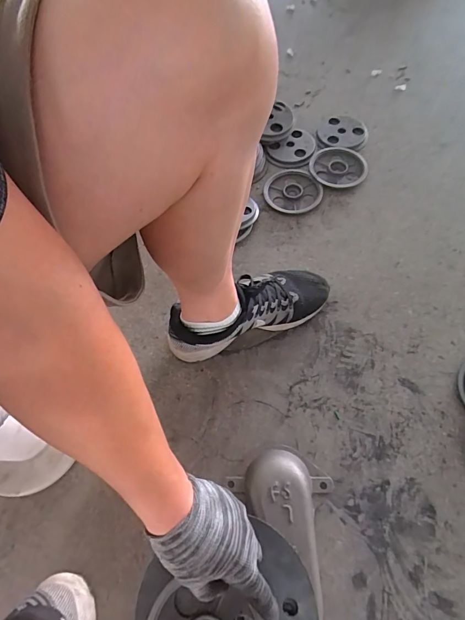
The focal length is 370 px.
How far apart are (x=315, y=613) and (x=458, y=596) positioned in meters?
0.233

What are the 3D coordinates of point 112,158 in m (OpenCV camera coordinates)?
(-0.076, -0.096, 0.233)

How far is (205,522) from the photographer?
13.81 inches

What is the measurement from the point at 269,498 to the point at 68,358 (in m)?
0.381

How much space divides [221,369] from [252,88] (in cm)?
47.5

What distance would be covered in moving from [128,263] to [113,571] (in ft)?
1.436

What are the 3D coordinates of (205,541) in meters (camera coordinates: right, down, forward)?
(-0.025, 0.215, 0.342)

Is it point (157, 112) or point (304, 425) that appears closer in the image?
point (157, 112)

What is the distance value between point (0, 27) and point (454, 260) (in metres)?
0.753

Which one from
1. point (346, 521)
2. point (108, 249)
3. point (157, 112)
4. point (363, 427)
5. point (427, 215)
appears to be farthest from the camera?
point (427, 215)

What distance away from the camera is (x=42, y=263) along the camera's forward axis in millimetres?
204

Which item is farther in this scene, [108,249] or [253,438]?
[253,438]

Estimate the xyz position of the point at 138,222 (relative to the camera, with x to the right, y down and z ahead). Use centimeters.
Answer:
(-7.2, -6.7, 28.2)

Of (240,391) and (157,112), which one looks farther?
(240,391)

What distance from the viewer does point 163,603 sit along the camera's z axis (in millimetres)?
395

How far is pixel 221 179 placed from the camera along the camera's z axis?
0.289 meters

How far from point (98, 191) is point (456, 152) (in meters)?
0.888

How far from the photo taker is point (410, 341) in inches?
25.03

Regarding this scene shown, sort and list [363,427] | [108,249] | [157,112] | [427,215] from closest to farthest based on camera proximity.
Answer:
[157,112] < [108,249] < [363,427] < [427,215]

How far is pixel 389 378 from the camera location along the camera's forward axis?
60.9cm

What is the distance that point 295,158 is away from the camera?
84.3 centimetres

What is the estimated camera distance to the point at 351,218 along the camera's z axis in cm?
76.5

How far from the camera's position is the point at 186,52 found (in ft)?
0.617
